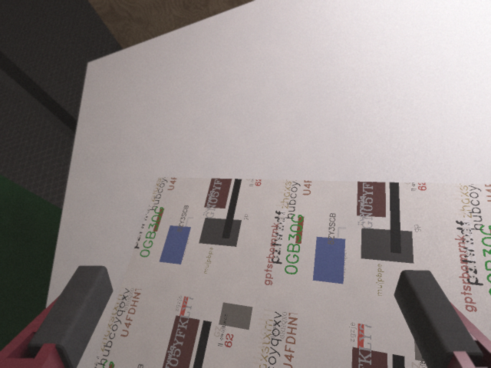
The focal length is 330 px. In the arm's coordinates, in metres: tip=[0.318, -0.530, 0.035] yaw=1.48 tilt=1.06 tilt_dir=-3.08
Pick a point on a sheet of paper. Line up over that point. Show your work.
Sheet of paper: pixel (294, 272)
Spot straight below the gripper: (297, 322)
Gap right in the image ≈ -0.001 m
Gap up in the image ≈ 0.032 m
Image right, in the arm's axes = (cos(yaw), sin(yaw)) = (cos(1.48), sin(1.48)) = (0.091, 0.996)
Image up, in the arm's axes = (-sin(yaw), cos(yaw)) = (-0.996, 0.091)
Move = gap right × image right + gap up × image up = -0.001 × (0.091, 0.996) + 0.032 × (-0.996, 0.091) = (-0.032, 0.002) m
New position = tip + move = (0.318, -0.530) + (-0.032, 0.002) = (0.286, -0.528) m
Length of the move = √((-0.032)² + 0.002²) = 0.032 m
Already lined up (within 0.02 m)? 0.032 ≥ 0.02, so no
